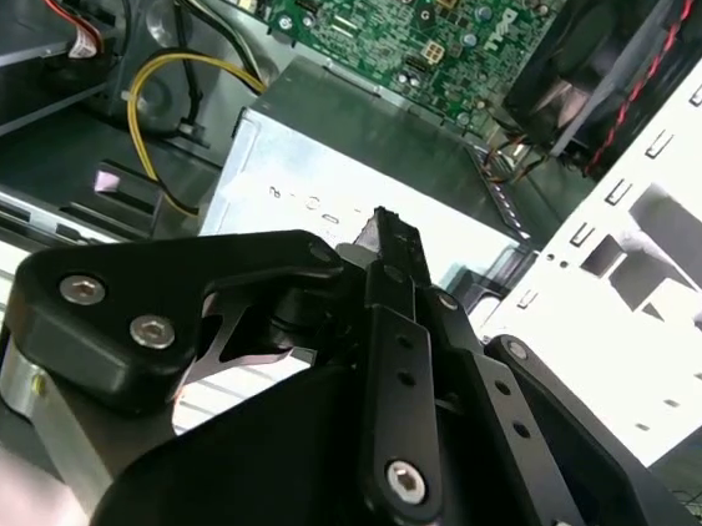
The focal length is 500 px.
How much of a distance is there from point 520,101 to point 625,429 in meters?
0.41

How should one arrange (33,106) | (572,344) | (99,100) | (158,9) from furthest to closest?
(572,344) > (99,100) > (158,9) > (33,106)

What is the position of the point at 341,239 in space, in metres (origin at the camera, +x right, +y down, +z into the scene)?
(-0.005, -0.011, 0.229)

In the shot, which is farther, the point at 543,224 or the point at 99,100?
the point at 99,100

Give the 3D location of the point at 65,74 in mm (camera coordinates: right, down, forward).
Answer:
(-164, -108, 282)

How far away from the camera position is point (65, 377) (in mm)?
73

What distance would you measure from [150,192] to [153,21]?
0.16 meters

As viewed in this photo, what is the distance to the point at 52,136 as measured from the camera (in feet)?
0.98

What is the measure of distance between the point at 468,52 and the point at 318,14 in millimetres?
98

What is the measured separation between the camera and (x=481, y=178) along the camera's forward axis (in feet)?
0.94

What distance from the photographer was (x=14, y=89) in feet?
0.79

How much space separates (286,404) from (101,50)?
281mm

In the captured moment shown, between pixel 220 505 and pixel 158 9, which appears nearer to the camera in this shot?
pixel 220 505

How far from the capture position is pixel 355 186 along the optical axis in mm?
215

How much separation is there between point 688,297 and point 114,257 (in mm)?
465

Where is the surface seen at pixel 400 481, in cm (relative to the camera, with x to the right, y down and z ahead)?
(0.7, 2.9, 6.6)

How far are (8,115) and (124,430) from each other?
24.2cm

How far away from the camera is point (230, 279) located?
9.6 cm

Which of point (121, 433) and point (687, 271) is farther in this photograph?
point (687, 271)

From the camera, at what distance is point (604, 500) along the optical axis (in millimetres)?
90

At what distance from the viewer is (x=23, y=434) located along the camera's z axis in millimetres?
83

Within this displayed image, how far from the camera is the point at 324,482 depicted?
6.8 centimetres

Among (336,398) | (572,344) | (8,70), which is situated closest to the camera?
(336,398)
